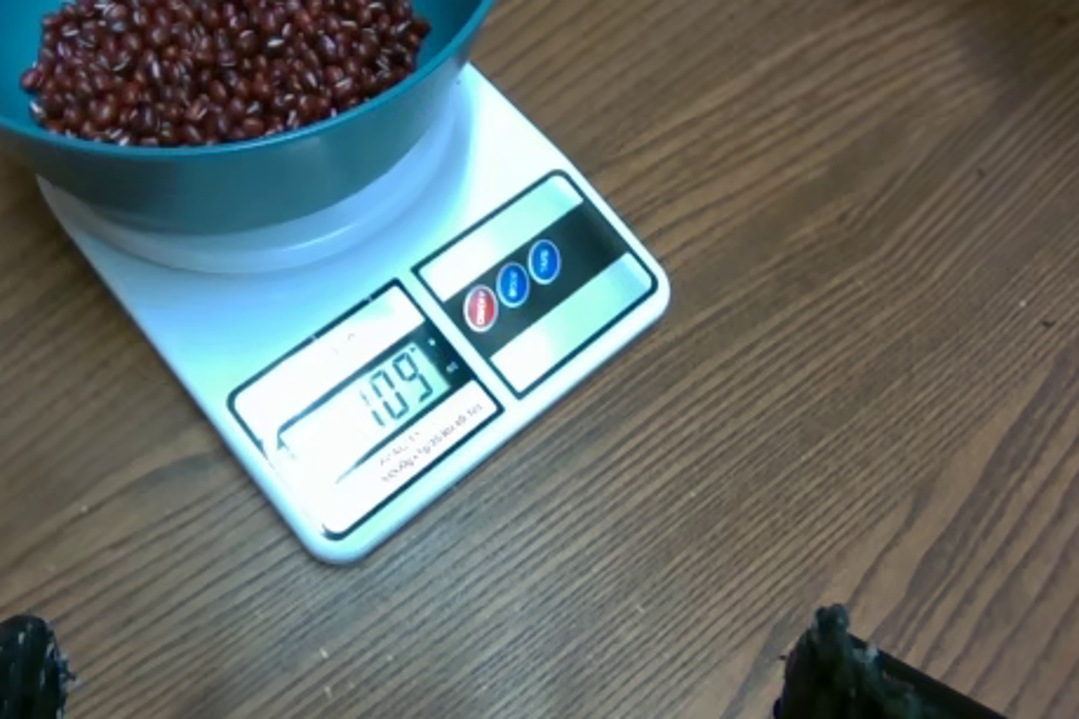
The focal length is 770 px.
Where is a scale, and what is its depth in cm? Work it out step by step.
Position in the image: (377, 330)
Endpoints: (184, 385), (527, 121)
Size in pixels = sqrt((527 - 184)^2 + (385 - 121)^2) = 433 px
Physical size: about 15.0 cm
Distance = focal length * physical size / size in pixels = 770 * 15.0 / 433 = 26.7 cm
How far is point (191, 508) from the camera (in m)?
0.239
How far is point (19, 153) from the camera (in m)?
0.183
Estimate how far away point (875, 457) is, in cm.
26.1
